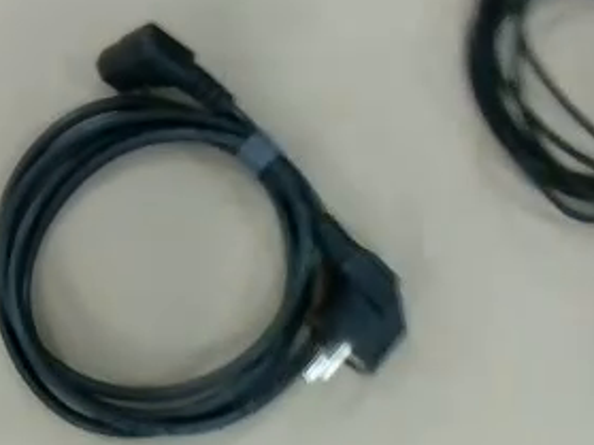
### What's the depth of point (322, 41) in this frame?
Estimated at 352 mm.

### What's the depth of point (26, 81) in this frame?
Estimated at 335 mm.

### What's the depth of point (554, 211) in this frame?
Estimated at 359 mm.

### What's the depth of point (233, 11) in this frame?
Estimated at 348 mm.

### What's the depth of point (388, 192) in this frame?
Estimated at 349 mm.

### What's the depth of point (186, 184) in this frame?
Estimated at 339 mm.

